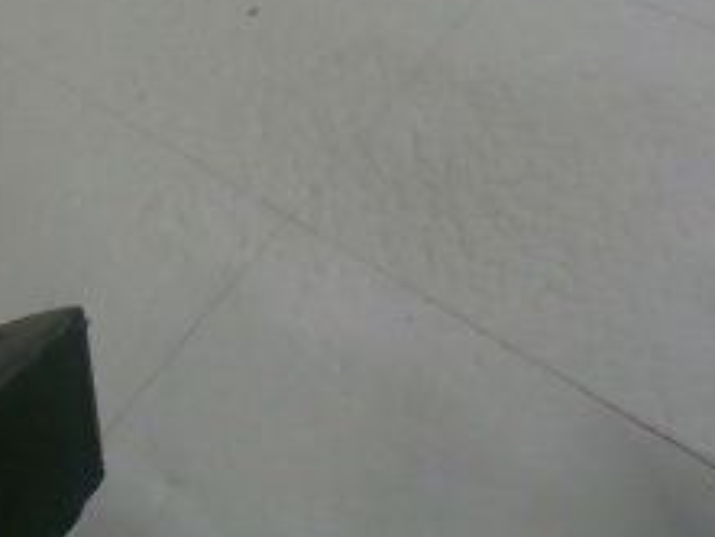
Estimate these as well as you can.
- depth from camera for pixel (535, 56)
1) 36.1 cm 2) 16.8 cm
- 2
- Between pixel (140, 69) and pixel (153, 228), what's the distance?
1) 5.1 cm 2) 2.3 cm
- 1
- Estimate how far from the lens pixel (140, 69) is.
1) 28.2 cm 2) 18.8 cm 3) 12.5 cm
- 2
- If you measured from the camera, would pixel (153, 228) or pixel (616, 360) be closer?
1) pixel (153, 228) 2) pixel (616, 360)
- 2
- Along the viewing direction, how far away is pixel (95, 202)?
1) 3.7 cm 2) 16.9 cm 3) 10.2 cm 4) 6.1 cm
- 2
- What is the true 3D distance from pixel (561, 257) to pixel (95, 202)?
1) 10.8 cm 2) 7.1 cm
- 1
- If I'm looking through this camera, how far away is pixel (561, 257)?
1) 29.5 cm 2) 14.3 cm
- 2
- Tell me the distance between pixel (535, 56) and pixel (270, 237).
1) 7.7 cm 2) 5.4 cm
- 1
